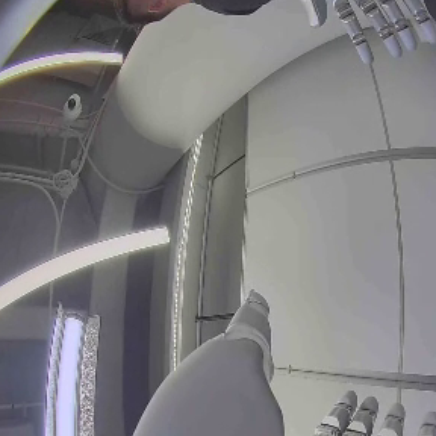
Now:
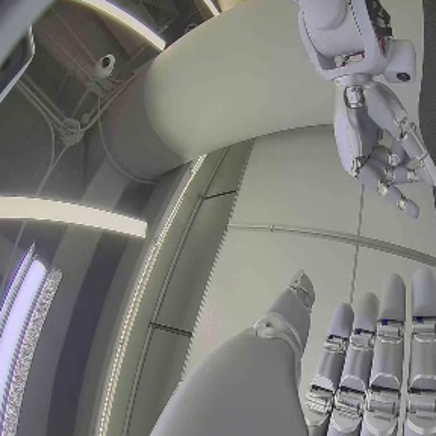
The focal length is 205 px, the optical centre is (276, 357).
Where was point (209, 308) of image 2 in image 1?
[251, 282]
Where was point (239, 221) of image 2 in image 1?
[258, 183]
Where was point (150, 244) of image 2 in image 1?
[176, 245]
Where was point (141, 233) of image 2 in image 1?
[164, 239]
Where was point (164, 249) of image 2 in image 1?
[190, 243]
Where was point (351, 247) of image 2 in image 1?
[386, 164]
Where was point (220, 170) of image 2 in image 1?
[221, 143]
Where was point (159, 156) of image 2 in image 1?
[157, 159]
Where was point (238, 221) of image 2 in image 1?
[256, 184]
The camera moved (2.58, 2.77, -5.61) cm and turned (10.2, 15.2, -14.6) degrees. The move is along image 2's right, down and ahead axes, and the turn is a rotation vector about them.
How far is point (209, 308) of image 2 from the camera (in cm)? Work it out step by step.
In image 1: (251, 282)
Lens distortion: too large to triangulate
Depth: about 115.1 cm
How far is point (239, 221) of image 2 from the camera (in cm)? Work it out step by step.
In image 1: (258, 183)
Lens distortion: too large to triangulate
Depth: about 117.9 cm
